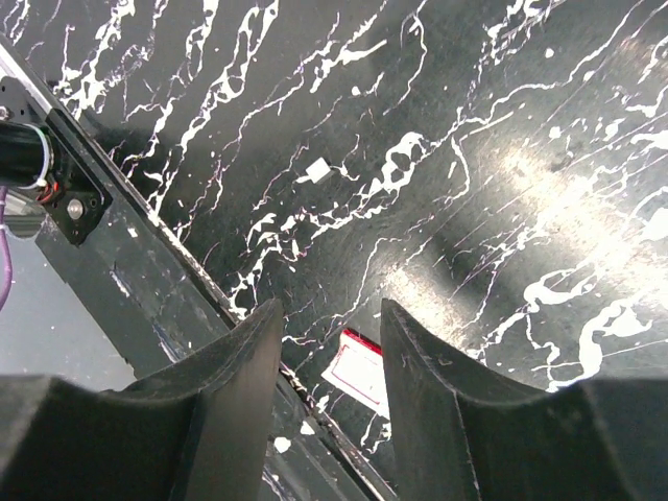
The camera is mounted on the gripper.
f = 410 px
point (521, 41) depth (centimeters) = 25.5
measured depth of point (257, 95) (centimeters) = 32.8
camera depth of point (56, 349) (centimeters) = 44.3
